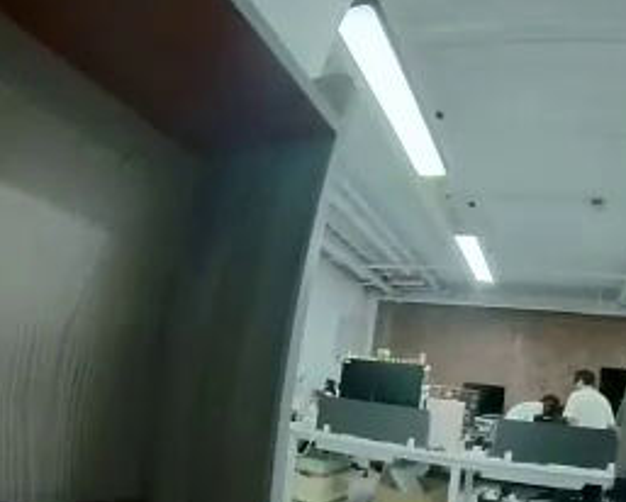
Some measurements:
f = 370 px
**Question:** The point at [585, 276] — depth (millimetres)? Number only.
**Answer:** 3459

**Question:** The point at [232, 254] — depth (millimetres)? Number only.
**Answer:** 271

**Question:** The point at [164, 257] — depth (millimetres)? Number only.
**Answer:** 302

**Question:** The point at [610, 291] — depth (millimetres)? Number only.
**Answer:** 3475

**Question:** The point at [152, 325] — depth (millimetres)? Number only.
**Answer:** 286

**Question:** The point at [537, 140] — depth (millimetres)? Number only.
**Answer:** 2235

